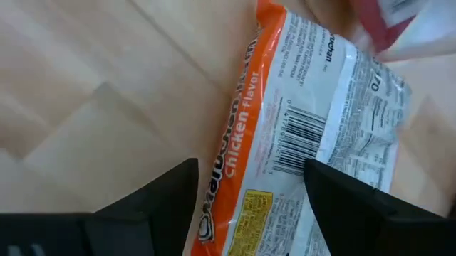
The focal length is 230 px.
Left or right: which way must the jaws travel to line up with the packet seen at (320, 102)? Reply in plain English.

The packet seen at (320, 102) lies to the gripper's right.

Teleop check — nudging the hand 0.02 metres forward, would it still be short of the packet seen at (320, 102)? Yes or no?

no

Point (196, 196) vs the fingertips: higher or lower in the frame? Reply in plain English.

Point (196, 196) is lower in the frame.

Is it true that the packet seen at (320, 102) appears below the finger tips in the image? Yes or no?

No.

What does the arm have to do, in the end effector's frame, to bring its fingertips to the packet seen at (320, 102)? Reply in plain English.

The TCP reaches the packet seen at (320, 102) after a tool-frame translation of 0.030 metres to the right, 0.030 metres up and 0.007 metres forward.

